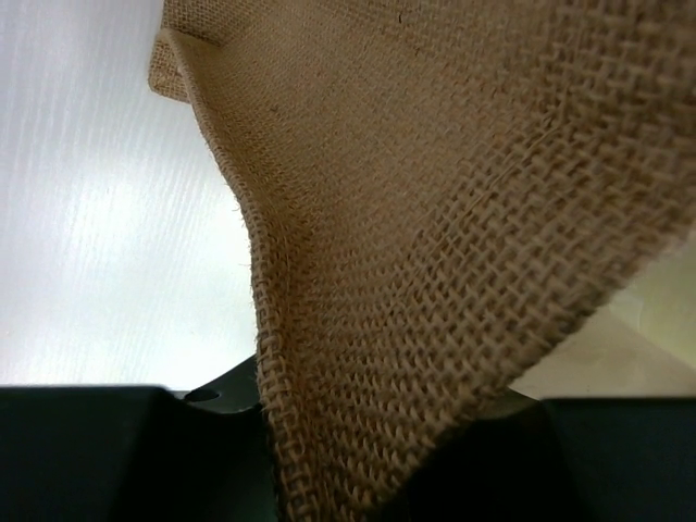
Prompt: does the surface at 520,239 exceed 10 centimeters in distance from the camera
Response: no

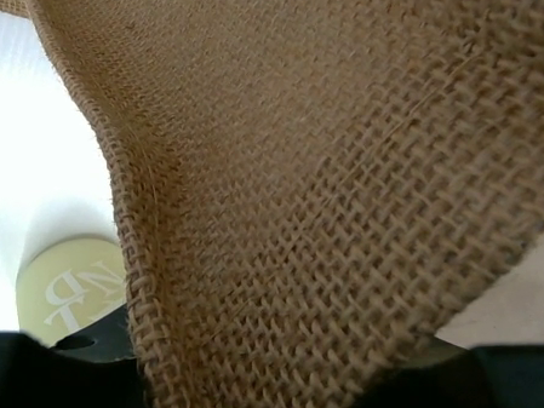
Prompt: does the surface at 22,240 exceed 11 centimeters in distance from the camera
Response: yes

